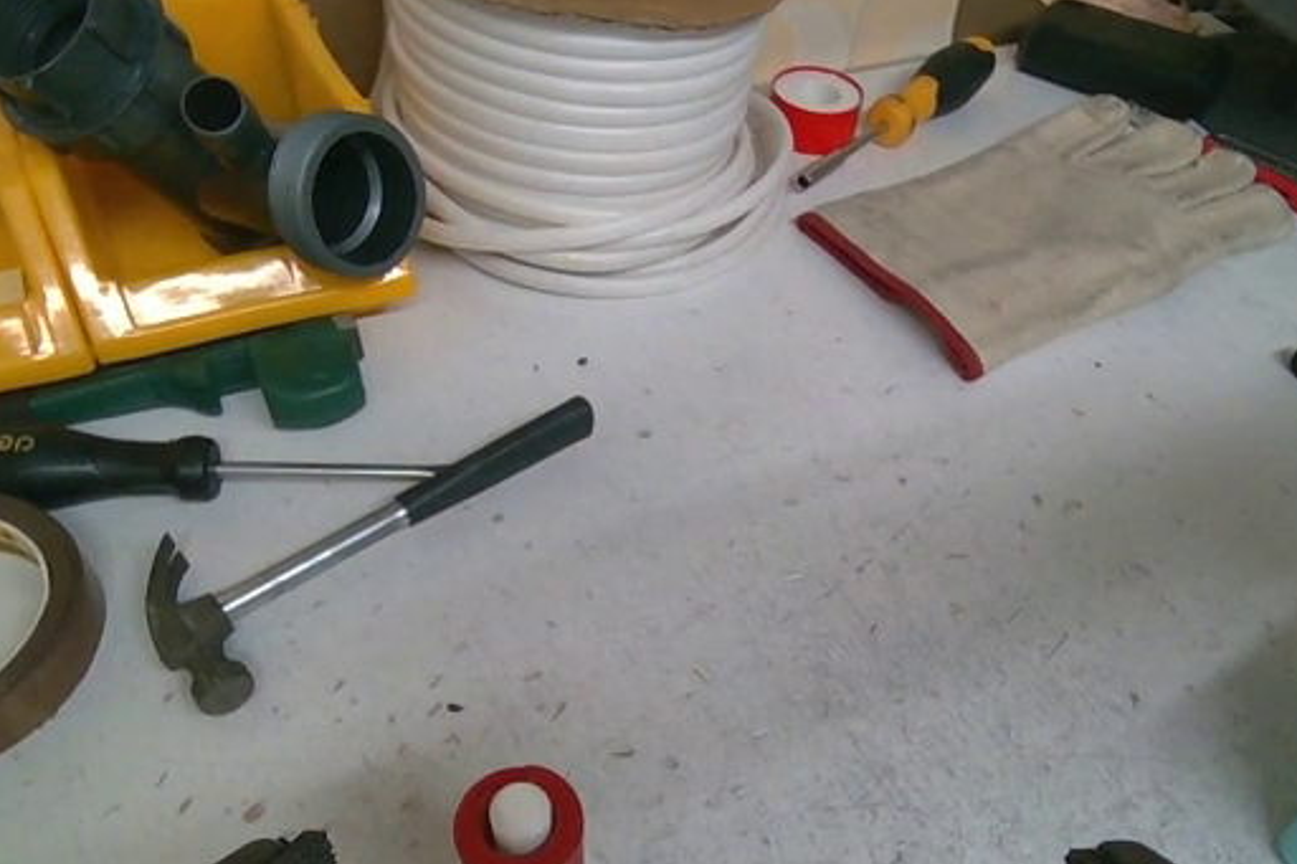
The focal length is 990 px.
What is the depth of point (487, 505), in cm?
36.5
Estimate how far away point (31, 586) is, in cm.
32.5
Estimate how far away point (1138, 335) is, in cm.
46.3
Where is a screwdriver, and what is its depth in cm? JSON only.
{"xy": [953, 72], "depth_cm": 55.6}
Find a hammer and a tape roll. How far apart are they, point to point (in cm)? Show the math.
Hammer: at (193, 629), depth ≈ 30.5 cm
Tape roll: at (819, 97), depth ≈ 54.4 cm
Gap across the image ≈ 35.4 cm
Depth gap = 54.4 - 30.5 = 23.9 cm
Straight-line distance = sqrt(gap across the image^2 + depth gap^2) = sqrt(35.4^2 + 23.9^2) = 42.7 cm
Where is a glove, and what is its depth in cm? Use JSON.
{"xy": [1082, 216], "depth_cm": 48.4}
